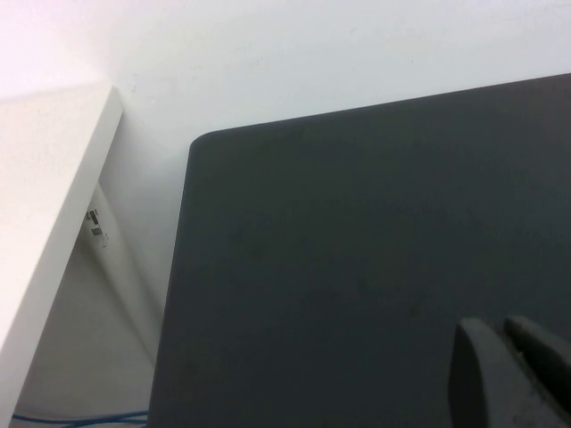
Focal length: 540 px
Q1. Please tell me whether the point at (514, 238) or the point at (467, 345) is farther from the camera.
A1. It's the point at (514, 238).

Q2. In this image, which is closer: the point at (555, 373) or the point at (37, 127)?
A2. Should be the point at (555, 373).

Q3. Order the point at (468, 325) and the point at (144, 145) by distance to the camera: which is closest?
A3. I'd say the point at (468, 325).

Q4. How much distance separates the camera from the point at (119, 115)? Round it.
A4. 0.58 meters.

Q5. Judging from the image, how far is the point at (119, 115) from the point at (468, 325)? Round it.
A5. Straight line: 0.54 meters.

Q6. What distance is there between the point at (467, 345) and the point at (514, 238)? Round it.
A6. Roughly 0.37 meters in a straight line.

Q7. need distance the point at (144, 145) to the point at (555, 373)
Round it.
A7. They're about 0.58 meters apart.

